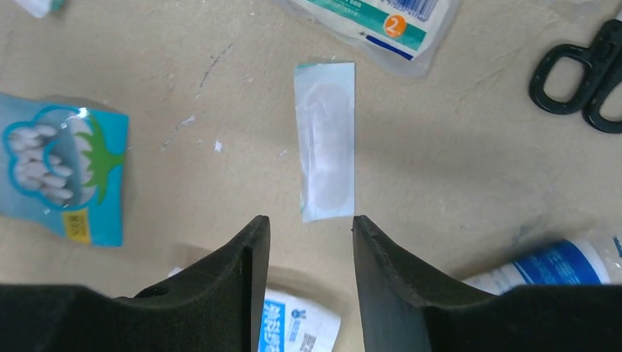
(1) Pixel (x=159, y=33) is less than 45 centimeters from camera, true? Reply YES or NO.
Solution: YES
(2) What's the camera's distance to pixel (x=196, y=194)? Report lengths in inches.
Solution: 8.8 inches
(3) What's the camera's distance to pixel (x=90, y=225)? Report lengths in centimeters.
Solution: 22.3 centimeters
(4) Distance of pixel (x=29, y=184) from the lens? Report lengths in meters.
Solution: 0.208 meters
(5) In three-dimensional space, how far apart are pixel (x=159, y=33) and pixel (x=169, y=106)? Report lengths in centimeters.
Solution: 3.8 centimeters
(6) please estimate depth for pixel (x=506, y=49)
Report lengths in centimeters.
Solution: 18.1 centimeters
